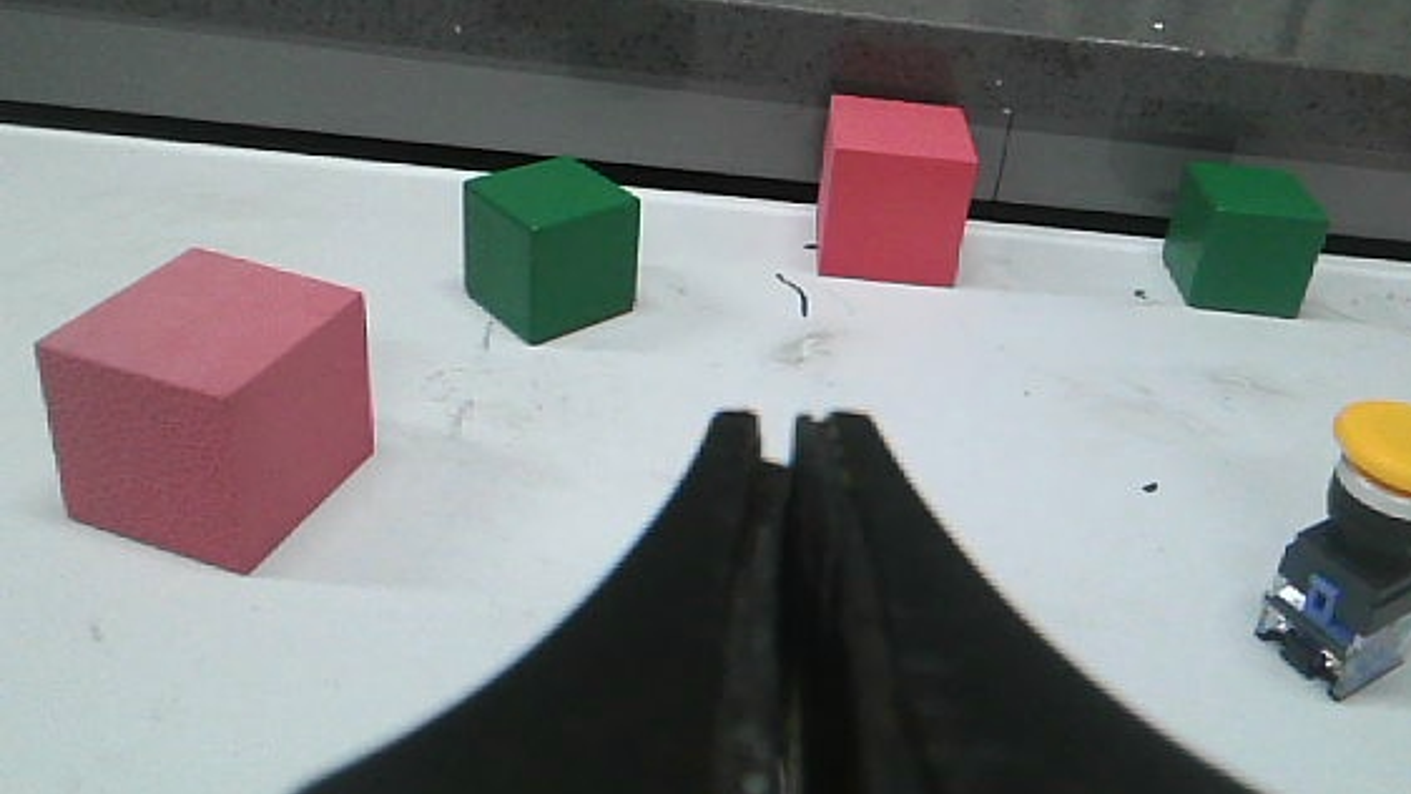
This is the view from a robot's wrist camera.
Is the green cube located at <548, 227>'s width under 100 millimetres? Answer yes or no.
Answer: yes
The pink cube located at <209, 403>: how wide? Report lengths in millimeters.
Answer: 95 millimetres
What depth would a depth sensor at the camera report for the green cube located at <548, 227>? Report lengths in millimeters.
Answer: 438 millimetres
